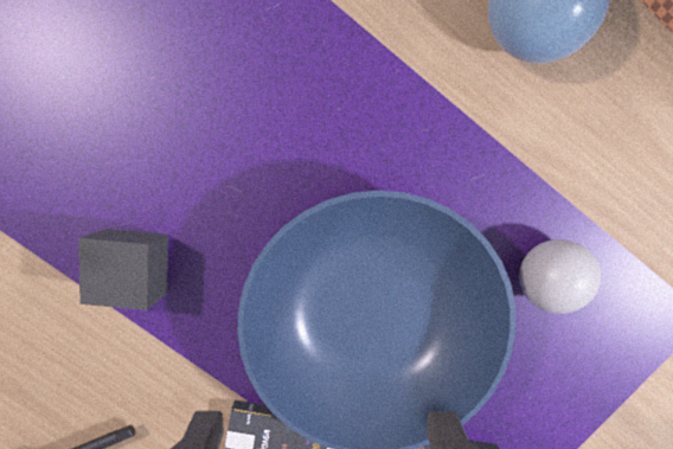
Q1. How far does the camera sit from the block?
A1. approximately 28.7 centimetres

Q2. How big is the sideways gap from the hand to the ball at pixel (544, 26), and which way?
A2. 10.2 centimetres right

Q3. Which side would I find the point at (258, 412) on relative to my fingers, left or right?
A3. left

Q4. Tell me the sideways offset of the bowl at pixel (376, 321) relative to the end effector.
A4. 3.2 centimetres right

